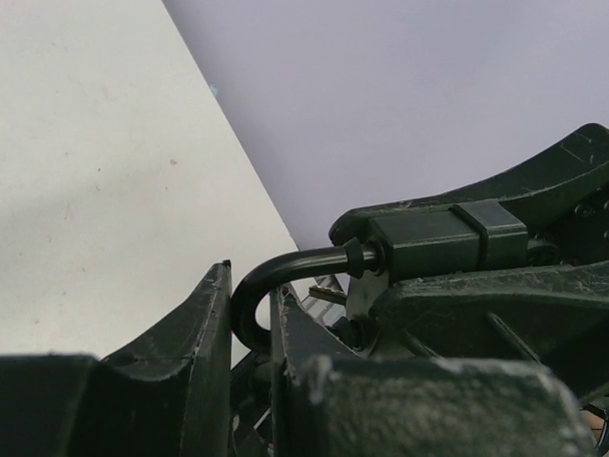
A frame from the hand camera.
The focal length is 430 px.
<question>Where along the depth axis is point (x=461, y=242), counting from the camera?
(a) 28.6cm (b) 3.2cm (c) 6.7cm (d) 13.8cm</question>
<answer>(d)</answer>
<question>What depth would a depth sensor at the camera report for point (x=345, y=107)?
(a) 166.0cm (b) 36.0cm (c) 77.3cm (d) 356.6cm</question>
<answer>(c)</answer>
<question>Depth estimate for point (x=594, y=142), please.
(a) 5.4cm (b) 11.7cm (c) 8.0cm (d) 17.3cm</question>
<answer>(d)</answer>
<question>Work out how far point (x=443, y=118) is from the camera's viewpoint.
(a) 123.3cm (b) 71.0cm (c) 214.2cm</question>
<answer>(b)</answer>
